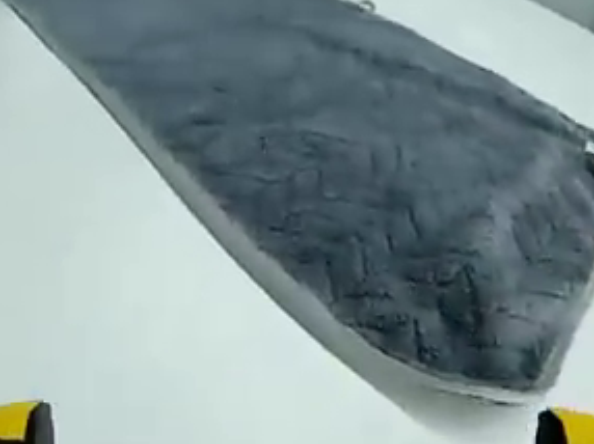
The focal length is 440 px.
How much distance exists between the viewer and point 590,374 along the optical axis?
15.7cm

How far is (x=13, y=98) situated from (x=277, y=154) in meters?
0.202

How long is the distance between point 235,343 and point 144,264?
0.053 m

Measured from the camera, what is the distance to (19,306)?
0.488ft

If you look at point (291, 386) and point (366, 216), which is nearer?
point (291, 386)

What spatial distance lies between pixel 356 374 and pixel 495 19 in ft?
2.126

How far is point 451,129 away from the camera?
27.6 centimetres

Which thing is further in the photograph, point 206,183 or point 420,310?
point 206,183

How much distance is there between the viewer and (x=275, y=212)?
0.653 ft

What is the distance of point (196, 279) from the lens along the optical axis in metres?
0.174

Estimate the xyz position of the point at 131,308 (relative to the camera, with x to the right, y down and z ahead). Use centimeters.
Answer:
(-6.4, 3.4, 15.9)

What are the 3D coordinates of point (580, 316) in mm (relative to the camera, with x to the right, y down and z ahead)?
(139, 48, 179)

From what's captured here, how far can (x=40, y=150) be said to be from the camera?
0.220m

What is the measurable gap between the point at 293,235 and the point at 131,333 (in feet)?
0.262

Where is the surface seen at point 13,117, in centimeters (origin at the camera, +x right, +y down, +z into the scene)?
(-18.8, -6.8, 24.0)

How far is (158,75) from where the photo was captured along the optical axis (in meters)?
0.282

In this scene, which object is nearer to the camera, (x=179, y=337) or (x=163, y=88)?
(x=179, y=337)

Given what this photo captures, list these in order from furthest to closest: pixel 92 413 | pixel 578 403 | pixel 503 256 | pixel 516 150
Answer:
pixel 516 150 → pixel 503 256 → pixel 578 403 → pixel 92 413

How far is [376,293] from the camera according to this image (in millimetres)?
171

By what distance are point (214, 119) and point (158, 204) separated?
0.236ft

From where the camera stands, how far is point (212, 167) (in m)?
0.219

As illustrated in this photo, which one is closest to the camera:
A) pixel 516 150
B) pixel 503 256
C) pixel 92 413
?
pixel 92 413

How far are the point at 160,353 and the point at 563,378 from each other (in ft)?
0.543
